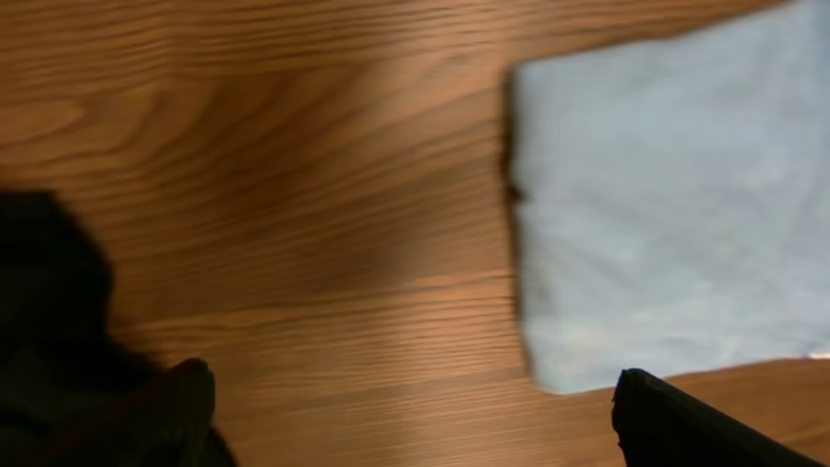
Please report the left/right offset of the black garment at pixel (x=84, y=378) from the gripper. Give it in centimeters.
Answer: 17.3 cm to the left
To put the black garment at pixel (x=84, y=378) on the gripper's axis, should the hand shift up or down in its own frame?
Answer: down
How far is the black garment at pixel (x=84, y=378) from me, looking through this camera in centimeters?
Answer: 21.7 cm
